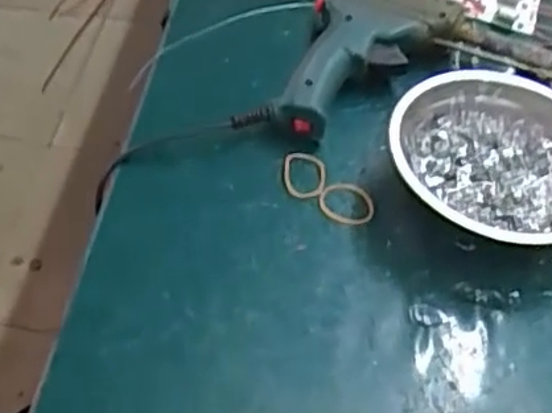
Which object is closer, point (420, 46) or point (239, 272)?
point (239, 272)

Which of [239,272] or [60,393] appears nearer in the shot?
[60,393]

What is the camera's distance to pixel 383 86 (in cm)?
50.3

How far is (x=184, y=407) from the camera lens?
1.186 feet

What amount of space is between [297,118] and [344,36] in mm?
74

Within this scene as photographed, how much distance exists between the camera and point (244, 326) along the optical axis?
1.295ft

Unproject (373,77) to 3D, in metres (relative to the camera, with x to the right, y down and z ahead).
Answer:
(0.063, -0.083, 0.500)

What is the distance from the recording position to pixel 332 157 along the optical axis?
1.533 ft

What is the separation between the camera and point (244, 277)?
41.0 centimetres

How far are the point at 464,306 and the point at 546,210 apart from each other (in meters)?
0.080

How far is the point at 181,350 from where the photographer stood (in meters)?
0.387

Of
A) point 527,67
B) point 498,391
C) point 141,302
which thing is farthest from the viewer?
point 527,67

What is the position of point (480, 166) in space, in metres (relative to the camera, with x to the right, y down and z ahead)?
(0.121, -0.023, 0.456)

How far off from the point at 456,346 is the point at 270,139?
17.1 cm

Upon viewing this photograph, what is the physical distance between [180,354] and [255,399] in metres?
0.048

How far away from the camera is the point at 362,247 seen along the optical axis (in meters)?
0.422

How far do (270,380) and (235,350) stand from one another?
0.087ft

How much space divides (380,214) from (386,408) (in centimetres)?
12.3

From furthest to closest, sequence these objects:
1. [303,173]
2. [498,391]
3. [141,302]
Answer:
[303,173]
[141,302]
[498,391]

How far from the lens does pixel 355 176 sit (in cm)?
45.9

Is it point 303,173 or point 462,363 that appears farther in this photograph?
point 303,173

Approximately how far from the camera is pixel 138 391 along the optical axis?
37.0 cm

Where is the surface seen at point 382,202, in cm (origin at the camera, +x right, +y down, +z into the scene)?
(6.2, -0.2, 44.6)
